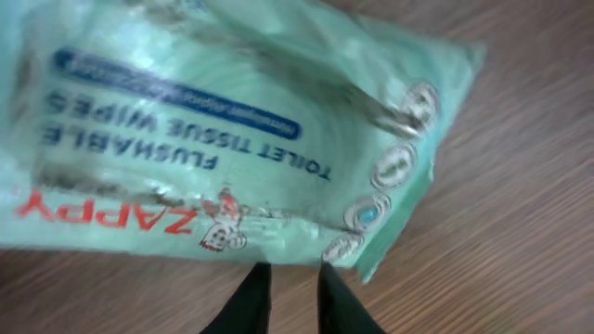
Operator: In the wrist view, how should the gripper be shifted to sit in line with the wipes packet? Give it in cm. Digits only. Use signs: + is left and down.
Robot: 1.9, -4.7
Operator: From where this photo was taken, how far away is the wipes packet? Give it in cm. Digits only.
Robot: 8.4
